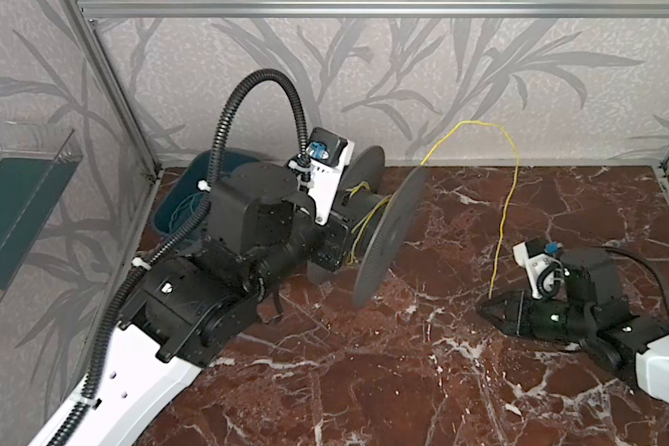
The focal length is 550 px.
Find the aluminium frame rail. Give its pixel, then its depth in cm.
(93, 9), 95.9 cm
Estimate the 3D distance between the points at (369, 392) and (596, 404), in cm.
37.3
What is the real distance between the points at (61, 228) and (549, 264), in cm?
82.3
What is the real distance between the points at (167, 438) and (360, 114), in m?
0.71
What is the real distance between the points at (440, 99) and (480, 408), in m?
0.62
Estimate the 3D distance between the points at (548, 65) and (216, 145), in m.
0.84
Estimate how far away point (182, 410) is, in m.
0.88
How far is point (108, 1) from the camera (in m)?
0.95
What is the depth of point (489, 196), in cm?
118.2
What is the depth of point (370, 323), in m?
0.99
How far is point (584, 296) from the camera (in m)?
0.69
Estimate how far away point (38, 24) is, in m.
0.89
